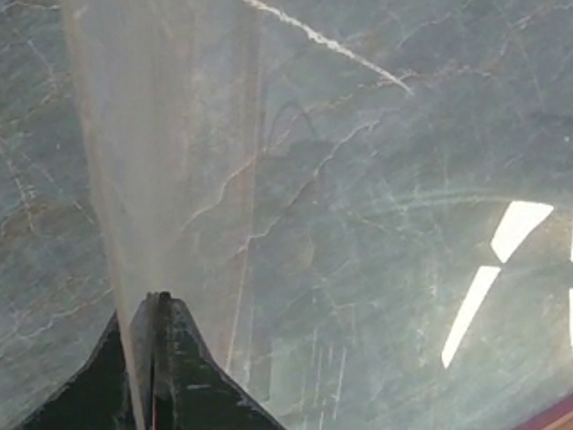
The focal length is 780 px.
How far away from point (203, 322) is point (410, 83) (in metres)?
0.099

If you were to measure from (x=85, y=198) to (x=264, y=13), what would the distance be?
71 mm

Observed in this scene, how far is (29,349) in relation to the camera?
22.3 cm

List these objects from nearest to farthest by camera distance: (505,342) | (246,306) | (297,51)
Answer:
1. (297,51)
2. (246,306)
3. (505,342)

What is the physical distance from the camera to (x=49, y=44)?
0.188m

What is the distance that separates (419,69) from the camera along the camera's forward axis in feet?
0.818

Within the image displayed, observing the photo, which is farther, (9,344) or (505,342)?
(505,342)

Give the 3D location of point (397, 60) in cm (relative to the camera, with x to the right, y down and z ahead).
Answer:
(3.3, -4.7, 24.4)

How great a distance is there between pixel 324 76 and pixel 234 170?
0.038 metres

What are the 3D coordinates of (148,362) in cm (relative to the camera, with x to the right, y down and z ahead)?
(-2.0, 2.1, 10.8)

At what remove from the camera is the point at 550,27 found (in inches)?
10.58

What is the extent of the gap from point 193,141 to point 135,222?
0.029 metres

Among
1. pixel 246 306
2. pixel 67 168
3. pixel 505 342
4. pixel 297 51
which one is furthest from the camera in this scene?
pixel 505 342

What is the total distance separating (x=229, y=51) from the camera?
0.704 ft

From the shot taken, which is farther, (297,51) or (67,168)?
(297,51)

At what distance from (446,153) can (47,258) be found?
0.447 feet

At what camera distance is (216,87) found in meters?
0.217

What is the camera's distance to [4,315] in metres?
0.214

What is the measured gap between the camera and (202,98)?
0.217 m

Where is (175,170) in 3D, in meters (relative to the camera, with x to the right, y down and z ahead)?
(-0.033, -0.013, 0.223)

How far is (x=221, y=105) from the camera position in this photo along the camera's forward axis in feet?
0.723

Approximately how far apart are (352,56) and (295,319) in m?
0.091
